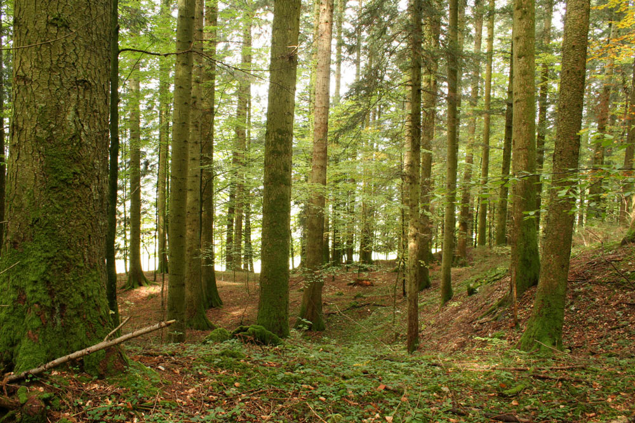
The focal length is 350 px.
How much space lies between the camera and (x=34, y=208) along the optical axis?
2.73 metres

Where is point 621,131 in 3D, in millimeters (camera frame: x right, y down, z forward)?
(10787, -2846, 12328)

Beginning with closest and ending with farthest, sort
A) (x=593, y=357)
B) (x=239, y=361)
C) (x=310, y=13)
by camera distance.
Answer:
(x=239, y=361) → (x=593, y=357) → (x=310, y=13)

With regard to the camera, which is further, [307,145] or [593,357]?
[307,145]

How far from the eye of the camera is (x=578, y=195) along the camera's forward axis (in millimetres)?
3934

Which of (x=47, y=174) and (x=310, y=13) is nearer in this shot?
(x=47, y=174)

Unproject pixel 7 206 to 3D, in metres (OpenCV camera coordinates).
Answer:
(-2.45, -0.04, 2.76)

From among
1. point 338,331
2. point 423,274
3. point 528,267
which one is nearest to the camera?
point 528,267

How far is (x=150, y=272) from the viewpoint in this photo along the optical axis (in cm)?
1881

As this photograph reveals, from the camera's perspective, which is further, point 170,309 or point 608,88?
point 608,88

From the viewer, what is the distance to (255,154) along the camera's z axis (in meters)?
13.0

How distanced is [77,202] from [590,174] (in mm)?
5082

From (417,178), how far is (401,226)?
483 cm

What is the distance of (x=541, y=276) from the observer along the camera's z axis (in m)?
5.21

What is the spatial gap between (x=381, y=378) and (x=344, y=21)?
68.3ft

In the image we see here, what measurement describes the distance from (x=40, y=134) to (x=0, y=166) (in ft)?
23.5

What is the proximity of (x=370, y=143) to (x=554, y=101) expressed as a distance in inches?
299

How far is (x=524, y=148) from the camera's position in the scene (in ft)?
23.0

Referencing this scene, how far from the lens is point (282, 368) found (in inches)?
160

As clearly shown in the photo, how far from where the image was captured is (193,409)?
286 centimetres

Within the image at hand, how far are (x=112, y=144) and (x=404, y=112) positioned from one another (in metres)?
10.6

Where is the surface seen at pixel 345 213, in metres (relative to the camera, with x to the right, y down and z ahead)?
(1.03, 0.08, 12.72)

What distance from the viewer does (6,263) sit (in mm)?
2697
